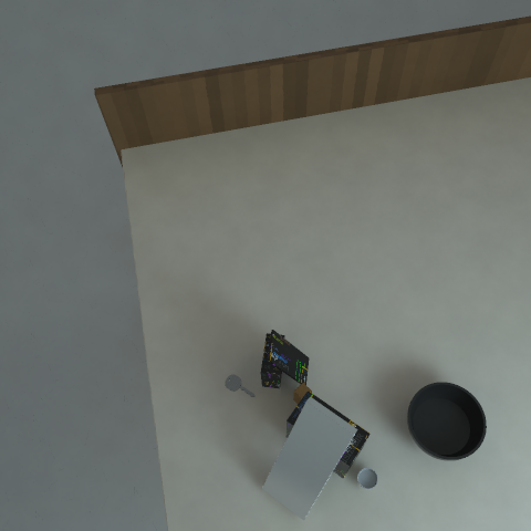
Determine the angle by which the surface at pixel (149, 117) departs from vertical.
0 degrees
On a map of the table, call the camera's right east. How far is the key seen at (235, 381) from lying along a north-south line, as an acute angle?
53 degrees
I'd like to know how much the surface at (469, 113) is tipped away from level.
0 degrees
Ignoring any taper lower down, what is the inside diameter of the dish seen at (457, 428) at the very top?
11.8 cm
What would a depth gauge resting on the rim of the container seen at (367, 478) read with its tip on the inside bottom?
1.0 cm
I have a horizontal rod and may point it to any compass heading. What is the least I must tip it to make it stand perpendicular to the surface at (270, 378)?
1 degree
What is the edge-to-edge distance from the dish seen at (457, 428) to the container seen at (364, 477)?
8.0 cm
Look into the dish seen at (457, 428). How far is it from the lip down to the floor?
4.0 cm
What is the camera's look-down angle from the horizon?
61 degrees
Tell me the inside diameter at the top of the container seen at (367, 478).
3.1 cm
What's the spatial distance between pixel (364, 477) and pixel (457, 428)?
17.8 cm
